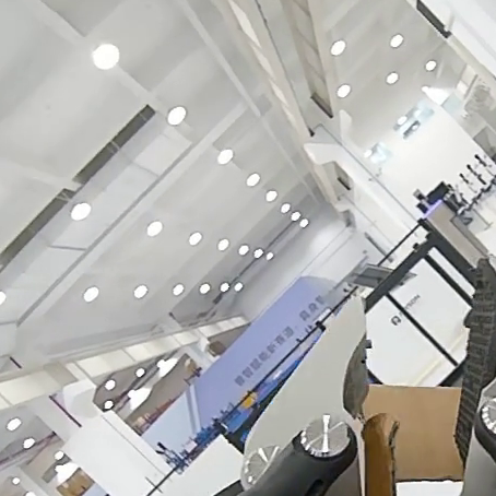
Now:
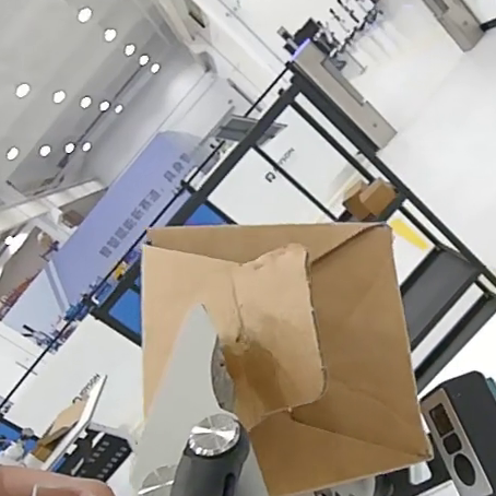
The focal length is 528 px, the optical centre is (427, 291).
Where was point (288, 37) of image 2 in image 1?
[422, 198]
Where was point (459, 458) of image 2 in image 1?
out of view
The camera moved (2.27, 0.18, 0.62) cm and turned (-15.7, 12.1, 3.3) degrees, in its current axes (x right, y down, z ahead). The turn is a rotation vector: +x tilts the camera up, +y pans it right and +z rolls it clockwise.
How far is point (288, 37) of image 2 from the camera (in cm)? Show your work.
In image 1: (422, 198)
Lens distortion: small
With the camera's turn undone = (422, 198) rotated by (15.7, -12.1, -3.3) degrees = (291, 36)
Parallax in x = 291 − 288 = 3 px, too small to triangulate
Estimated depth ≈ 517.6 cm
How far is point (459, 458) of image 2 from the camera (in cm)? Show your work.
In image 1: out of view, so can't triangulate
Estimated depth ≈ 28.1 cm
